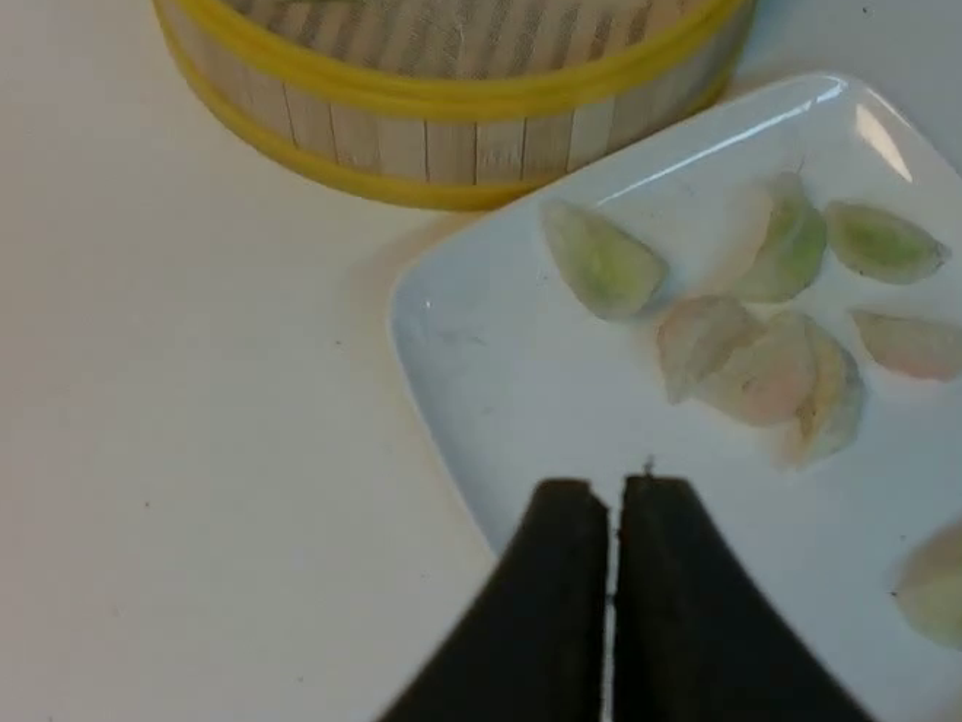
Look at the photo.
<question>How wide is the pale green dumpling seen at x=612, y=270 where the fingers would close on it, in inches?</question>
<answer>About 1.1 inches.</answer>
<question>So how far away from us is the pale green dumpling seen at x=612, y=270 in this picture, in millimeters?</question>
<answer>The camera is 485 millimeters from the pale green dumpling seen at x=612, y=270.</answer>
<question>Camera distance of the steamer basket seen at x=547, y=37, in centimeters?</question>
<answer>The depth is 53.3 centimeters.</answer>
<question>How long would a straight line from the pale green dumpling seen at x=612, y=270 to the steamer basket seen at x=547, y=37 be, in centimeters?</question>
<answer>Looks like 10.9 centimeters.</answer>
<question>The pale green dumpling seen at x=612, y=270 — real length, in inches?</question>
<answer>2.1 inches.</answer>
